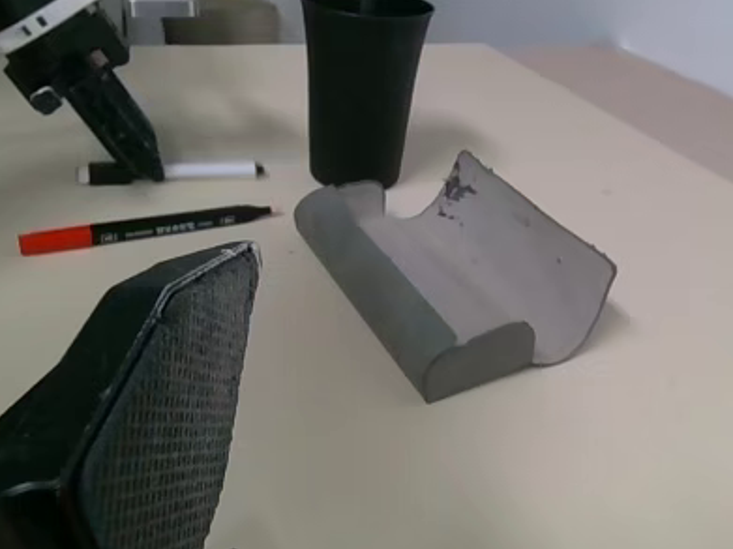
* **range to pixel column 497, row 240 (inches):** 16
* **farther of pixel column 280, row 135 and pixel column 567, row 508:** pixel column 280, row 135
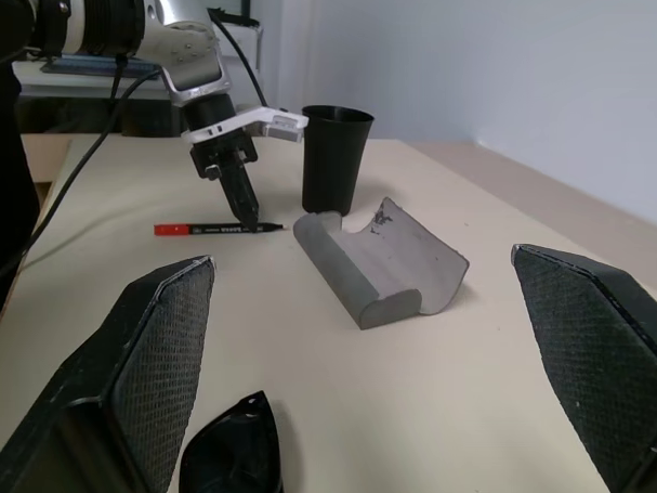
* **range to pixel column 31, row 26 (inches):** 11
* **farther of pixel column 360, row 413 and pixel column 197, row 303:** pixel column 360, row 413
